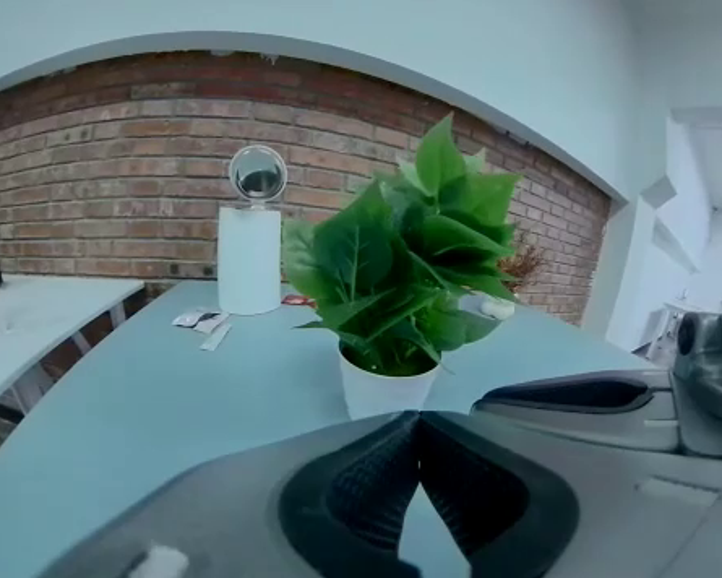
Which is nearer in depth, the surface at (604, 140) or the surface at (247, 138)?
The surface at (247, 138), it seems.
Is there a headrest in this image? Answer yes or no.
no
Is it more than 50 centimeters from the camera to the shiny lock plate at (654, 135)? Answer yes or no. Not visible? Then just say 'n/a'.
n/a
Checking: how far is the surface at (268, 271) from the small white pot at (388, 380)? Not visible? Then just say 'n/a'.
Close to 39.9 centimeters.
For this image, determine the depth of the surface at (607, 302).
Close to 101.9 centimeters.
